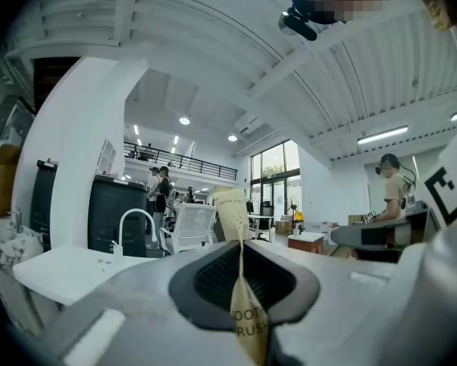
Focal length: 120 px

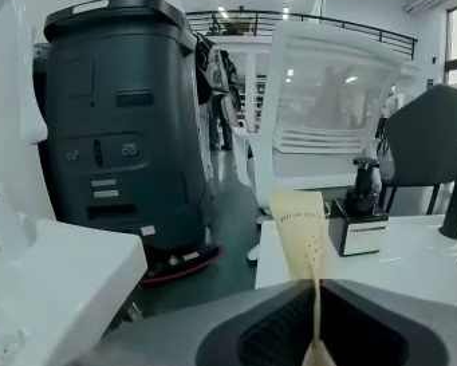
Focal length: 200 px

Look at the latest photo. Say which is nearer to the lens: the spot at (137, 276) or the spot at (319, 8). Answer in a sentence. Of the spot at (137, 276) and the spot at (319, 8), the camera is closer to the spot at (137, 276).
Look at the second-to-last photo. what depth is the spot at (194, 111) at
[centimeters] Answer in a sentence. From the lens, the spot at (194, 111) is about 538 centimetres away.
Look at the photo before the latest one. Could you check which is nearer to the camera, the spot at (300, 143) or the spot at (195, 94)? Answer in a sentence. Between the spot at (300, 143) and the spot at (195, 94), the lens is nearest to the spot at (300, 143).
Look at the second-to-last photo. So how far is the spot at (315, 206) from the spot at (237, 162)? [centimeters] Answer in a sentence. Measured in 3D, the distance from the spot at (315, 206) to the spot at (237, 162) is 519 centimetres.
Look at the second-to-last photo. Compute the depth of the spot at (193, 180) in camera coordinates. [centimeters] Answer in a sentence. The spot at (193, 180) appears at a camera distance of 634 centimetres.
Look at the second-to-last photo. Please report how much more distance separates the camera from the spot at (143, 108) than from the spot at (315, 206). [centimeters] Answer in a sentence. The depth gap between the spot at (315, 206) and the farther spot at (143, 108) is 123 centimetres.
